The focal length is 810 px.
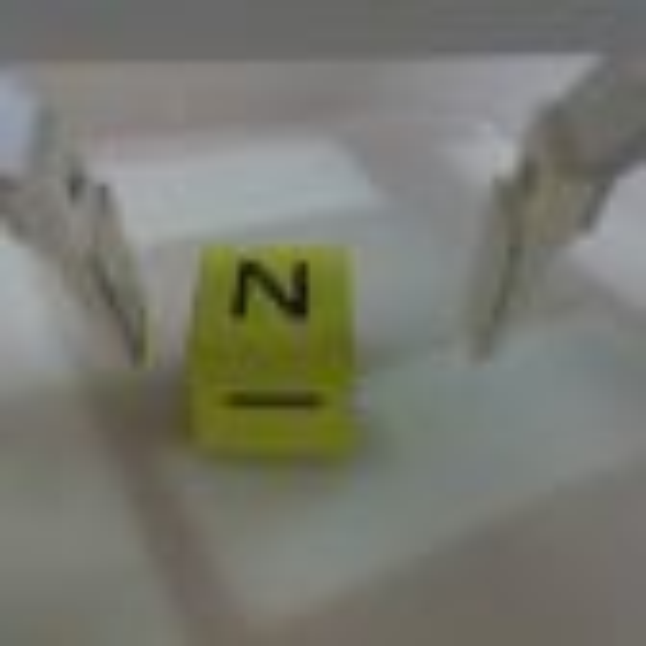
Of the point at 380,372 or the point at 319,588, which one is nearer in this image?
the point at 319,588

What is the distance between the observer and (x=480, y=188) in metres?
0.276

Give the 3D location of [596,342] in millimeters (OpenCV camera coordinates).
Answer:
(69, 5, 212)

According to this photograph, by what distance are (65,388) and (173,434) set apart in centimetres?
2.9

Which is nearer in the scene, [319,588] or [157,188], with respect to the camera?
[319,588]

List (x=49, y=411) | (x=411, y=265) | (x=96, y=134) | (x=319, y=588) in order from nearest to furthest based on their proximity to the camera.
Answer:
(x=319, y=588), (x=49, y=411), (x=411, y=265), (x=96, y=134)

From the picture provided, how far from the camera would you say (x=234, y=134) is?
29.9cm

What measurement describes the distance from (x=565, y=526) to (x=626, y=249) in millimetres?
116

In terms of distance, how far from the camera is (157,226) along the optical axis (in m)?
0.242

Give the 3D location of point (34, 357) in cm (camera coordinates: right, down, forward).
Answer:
(-6.9, 0.8, 19.1)

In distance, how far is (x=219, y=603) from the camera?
143 millimetres

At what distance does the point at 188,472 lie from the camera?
0.166m

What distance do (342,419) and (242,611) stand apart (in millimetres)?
41

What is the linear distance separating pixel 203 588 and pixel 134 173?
16.3 cm

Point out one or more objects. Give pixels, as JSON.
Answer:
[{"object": "yellow block", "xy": [273, 349]}]

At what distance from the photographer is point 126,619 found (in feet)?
0.456

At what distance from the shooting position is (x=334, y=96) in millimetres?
320

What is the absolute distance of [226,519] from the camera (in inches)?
6.20
